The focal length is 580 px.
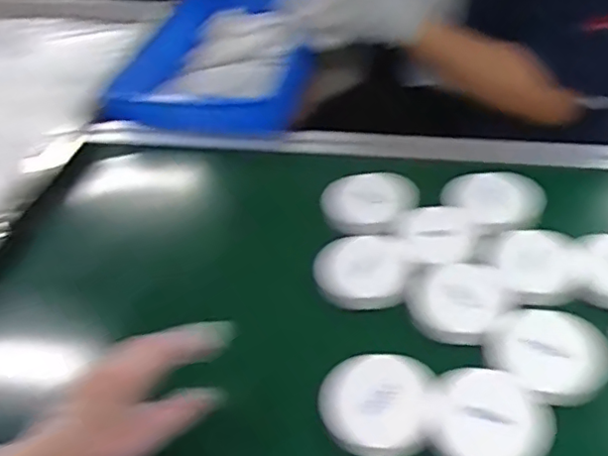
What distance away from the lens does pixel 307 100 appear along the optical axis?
900 mm

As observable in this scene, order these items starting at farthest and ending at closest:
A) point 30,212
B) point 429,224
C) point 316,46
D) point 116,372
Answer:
point 316,46, point 30,212, point 429,224, point 116,372

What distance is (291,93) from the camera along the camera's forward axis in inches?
31.95

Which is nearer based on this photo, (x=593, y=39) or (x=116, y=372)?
(x=116, y=372)

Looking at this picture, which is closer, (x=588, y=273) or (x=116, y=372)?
(x=116, y=372)

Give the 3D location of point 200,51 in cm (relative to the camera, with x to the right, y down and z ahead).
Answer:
(-16.7, -28.9, 96.3)

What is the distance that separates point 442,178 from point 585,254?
17.6 centimetres

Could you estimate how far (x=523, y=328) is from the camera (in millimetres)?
472

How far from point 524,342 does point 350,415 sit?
0.510ft

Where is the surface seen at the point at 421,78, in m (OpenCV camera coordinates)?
(0.181, -0.230, 0.883)

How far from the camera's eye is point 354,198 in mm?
617

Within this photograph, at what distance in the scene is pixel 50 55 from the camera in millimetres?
1092

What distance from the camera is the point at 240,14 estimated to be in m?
0.984

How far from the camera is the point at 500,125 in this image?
87.3 cm

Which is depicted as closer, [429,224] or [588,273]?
[588,273]

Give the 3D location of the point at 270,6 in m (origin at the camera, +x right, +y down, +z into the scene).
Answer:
(-0.056, -0.381, 1.004)

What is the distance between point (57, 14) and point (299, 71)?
23.46 inches

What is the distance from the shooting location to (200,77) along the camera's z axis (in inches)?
37.30

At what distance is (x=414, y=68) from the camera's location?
873 mm

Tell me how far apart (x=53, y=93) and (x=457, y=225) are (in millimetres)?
680

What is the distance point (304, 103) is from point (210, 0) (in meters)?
0.260

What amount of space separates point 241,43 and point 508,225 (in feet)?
1.922

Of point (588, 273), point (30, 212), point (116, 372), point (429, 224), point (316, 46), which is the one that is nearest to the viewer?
point (116, 372)
